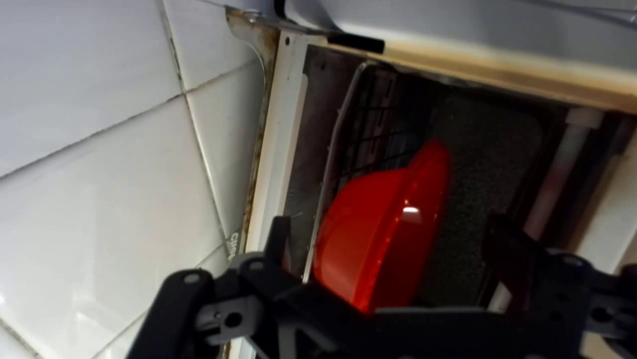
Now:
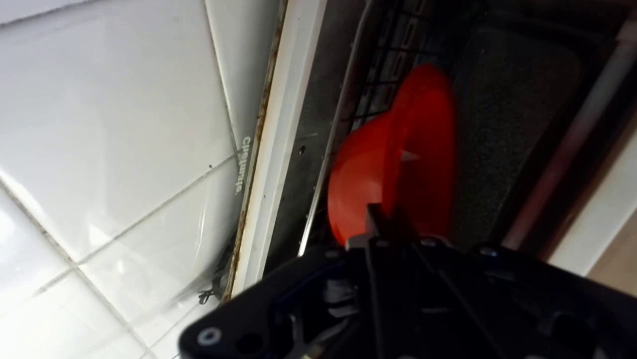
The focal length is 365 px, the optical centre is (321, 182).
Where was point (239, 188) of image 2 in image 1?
hidden
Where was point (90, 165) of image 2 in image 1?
[82, 280]
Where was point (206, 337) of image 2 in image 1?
on the gripper
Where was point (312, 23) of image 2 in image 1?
[291, 125]
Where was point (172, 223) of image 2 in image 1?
hidden
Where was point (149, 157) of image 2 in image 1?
[139, 262]
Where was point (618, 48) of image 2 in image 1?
[569, 128]
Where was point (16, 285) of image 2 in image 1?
out of view
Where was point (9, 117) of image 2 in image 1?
[6, 253]
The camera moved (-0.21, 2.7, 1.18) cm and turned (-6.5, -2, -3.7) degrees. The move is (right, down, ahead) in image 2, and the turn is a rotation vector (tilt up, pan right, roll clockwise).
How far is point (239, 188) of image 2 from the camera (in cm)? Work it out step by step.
Same point in image 1: hidden, so can't triangulate
Depth by eye ≈ 26.7 cm
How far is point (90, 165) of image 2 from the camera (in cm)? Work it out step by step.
Same point in image 1: (82, 280)
Lens distortion: small
Without the rotation = (82, 280) rotated by (6.5, 2, 3.7) degrees = (100, 221)
Disparity in y = 221 - 165 = 56 px
Pixels from centre = 221 - 182 = 39 px
Depth = (focal length × move down - pixels from centre × move ahead) / disparity = (365 × 2.7 - 39 × 1.18) / 56 = (985.5 - 46.02) / 56 = 939.48 / 56 = 16.8 cm
